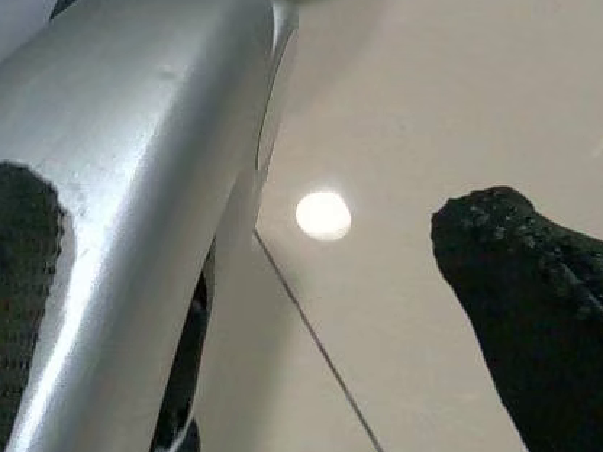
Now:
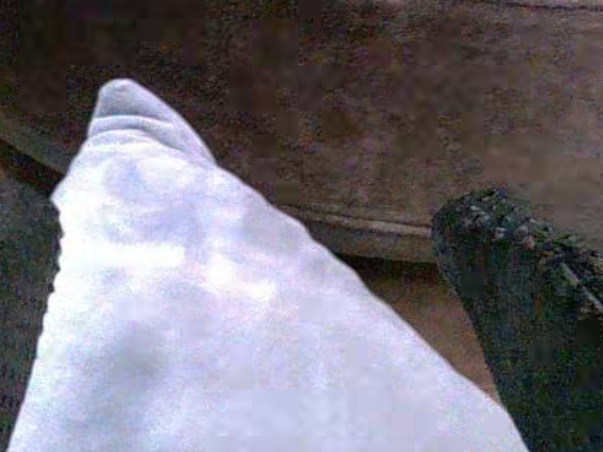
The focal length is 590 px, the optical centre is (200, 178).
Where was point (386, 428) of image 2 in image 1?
out of view
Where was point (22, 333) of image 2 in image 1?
on the gripper
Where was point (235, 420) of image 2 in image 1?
out of view
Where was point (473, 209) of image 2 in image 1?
on the gripper
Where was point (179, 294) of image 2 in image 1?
out of view
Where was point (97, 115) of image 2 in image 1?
out of view
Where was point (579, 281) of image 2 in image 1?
on the gripper
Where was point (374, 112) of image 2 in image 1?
out of view
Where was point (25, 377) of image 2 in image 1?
on the gripper
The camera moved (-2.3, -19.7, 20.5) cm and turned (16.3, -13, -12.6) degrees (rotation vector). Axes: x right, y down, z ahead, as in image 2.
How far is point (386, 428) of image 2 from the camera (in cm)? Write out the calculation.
Match in image 1: out of view, so can't triangulate
Depth ≈ 18.2 cm
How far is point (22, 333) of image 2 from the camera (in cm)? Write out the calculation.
Match in image 1: it moves with the camera, so can't triangulate
Depth ≈ 8.5 cm
